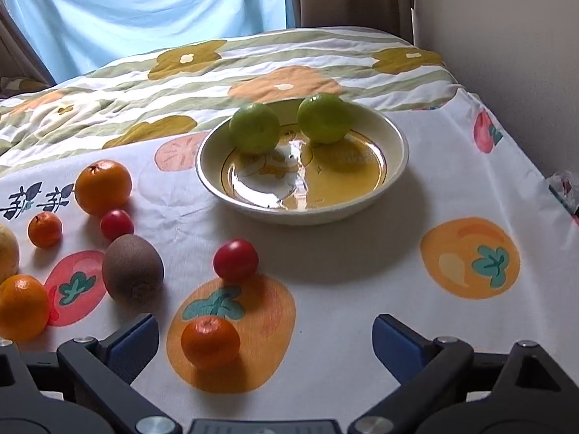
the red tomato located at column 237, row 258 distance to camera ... 269 mm.
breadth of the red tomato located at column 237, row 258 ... 33 mm.
